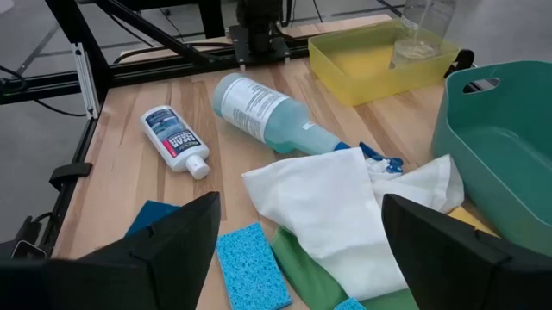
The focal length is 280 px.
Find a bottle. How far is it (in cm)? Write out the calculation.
Location: (181, 146)
Opposite edges: (162, 156), (191, 129)
Size in the image = sqrt((191 - 162)^2 + (156 - 129)^2) = 40 px
Physical size: about 6.6 cm
Distance from the camera = focal length * physical size / size in the image = 280 * 6.6 / 40 = 46.2 cm
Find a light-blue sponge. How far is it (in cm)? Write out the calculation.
Location: (254, 280)
Opposite edges: (225, 281), (275, 262)
Size in the image = sqrt((275 - 225)^2 + (281 - 262)^2) = 53 px
Physical size: about 6.0 cm
Distance from the camera = focal length * physical size / size in the image = 280 * 6.0 / 53 = 31.7 cm
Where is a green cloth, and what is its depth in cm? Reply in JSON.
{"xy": [319, 289], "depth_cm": 31.7}
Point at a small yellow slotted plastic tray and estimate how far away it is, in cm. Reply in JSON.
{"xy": [351, 52], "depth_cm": 67.5}
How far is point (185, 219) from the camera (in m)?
0.080
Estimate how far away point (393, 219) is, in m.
0.098
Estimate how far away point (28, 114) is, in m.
1.948
